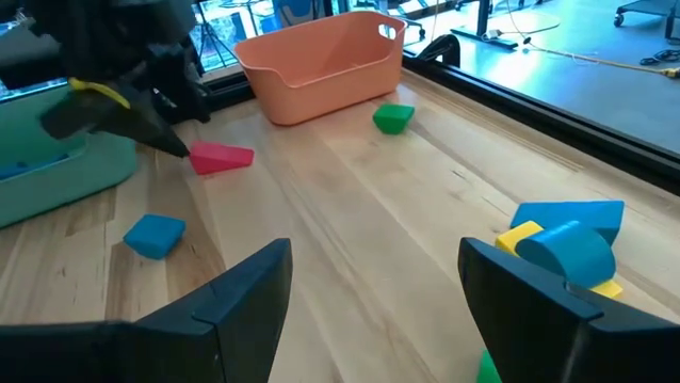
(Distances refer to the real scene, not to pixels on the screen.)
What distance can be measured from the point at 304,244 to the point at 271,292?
186 mm

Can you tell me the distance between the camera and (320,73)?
524mm

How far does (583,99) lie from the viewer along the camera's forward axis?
1942 mm

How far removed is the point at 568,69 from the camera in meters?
2.258

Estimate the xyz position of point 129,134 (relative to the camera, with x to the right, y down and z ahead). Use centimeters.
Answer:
(-18.3, -4.9, 30.4)

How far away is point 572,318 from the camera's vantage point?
0.059 metres

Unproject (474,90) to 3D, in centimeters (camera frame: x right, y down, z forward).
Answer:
(15.8, -11.8, 40.2)

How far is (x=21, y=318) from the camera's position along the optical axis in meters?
0.256

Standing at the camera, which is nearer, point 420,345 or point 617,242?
point 420,345

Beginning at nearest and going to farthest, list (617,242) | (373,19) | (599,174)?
(617,242) → (599,174) → (373,19)

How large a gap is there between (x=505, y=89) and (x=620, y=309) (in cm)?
36.6

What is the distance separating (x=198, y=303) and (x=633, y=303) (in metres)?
0.238

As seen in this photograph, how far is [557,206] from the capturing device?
240mm

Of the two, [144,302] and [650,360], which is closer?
[650,360]

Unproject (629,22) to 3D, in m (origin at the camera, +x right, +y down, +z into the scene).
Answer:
(2.309, -1.345, 2.707)

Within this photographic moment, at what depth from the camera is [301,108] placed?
0.408 meters

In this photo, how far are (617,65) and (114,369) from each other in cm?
294.3

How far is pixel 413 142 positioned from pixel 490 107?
0.355 feet

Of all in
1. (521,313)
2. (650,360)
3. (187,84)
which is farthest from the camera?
(187,84)

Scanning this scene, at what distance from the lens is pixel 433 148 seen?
0.344 meters

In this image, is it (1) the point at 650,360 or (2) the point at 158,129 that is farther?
(2) the point at 158,129

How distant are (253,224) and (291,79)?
11.29 inches

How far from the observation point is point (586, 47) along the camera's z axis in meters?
2.477
